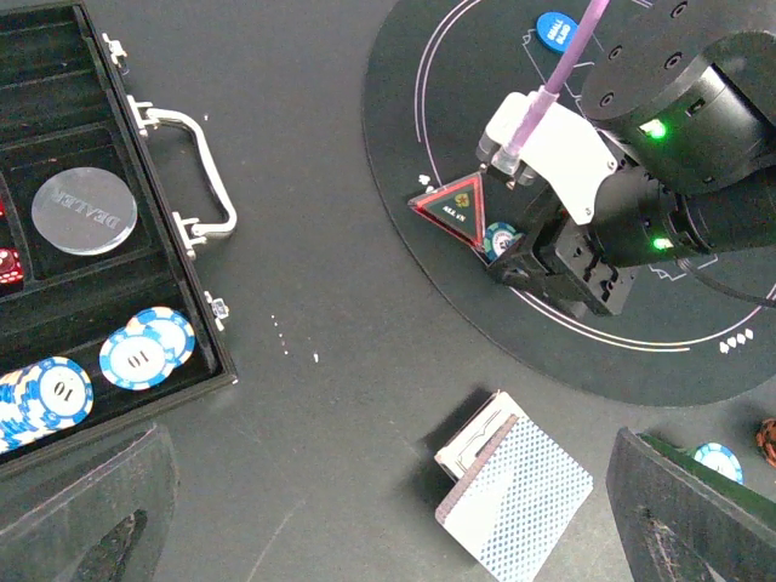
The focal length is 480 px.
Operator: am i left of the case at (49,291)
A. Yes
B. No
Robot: B. No
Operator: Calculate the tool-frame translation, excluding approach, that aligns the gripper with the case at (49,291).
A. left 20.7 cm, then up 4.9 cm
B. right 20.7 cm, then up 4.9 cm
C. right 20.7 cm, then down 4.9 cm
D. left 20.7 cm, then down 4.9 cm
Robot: D. left 20.7 cm, then down 4.9 cm
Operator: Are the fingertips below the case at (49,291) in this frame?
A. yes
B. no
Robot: A. yes
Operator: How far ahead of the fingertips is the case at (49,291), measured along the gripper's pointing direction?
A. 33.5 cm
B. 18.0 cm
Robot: B. 18.0 cm
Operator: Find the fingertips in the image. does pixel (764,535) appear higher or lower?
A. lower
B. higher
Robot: A. lower
